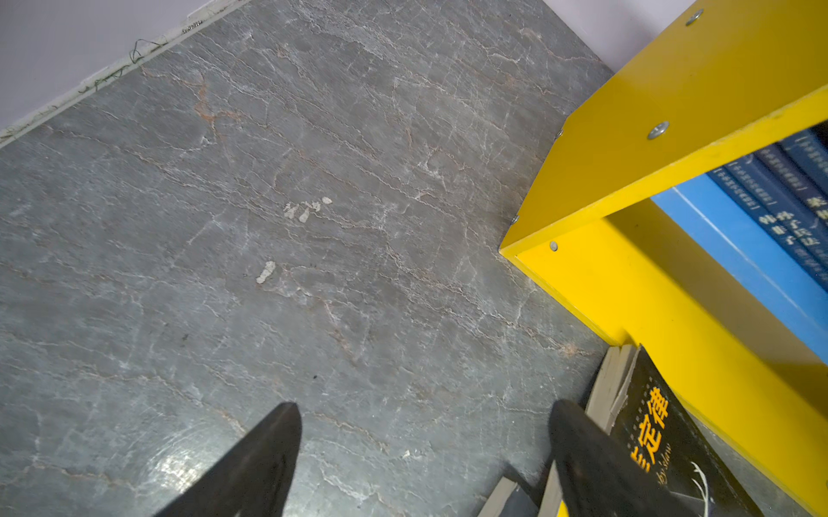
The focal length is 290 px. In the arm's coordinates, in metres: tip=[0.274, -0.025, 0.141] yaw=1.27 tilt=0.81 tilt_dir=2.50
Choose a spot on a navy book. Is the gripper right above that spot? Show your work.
Navy book: at (731, 187)
Where the gripper would land: (355, 379)
Error right in the image ≈ 0.173 m
Error up in the image ≈ 0.099 m
Image right, in the arm's axes = (cos(yaw), sin(yaw)) = (cos(1.27), sin(1.27)) = (0.296, 0.955)
Image up, in the arm's axes = (-sin(yaw), cos(yaw)) = (-0.955, 0.296)
Move = error right × image right + error up × image up = 0.173 × (0.296, 0.955) + 0.099 × (-0.955, 0.296) = (-0.043, 0.195) m
Goal = tip + move = (0.274, -0.025) + (-0.043, 0.195) = (0.231, 0.170) m
Length of the move = √((-0.043)² + 0.195²) = 0.200 m
Lined up (within 0.02 m)? 0.200 ≥ 0.02, so no
